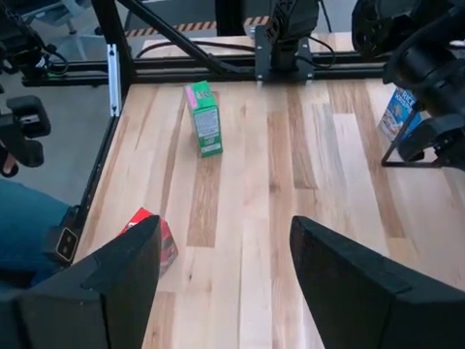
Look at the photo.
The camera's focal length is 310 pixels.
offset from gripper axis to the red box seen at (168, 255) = 5.5 centimetres to the left, 21.7 centimetres down
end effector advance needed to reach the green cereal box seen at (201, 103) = 44.1 centimetres
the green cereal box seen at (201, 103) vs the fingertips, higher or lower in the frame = higher
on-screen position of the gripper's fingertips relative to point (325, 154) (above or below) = below
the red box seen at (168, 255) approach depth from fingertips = 29.9 centimetres
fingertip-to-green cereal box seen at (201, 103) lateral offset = 0.4 centimetres to the left
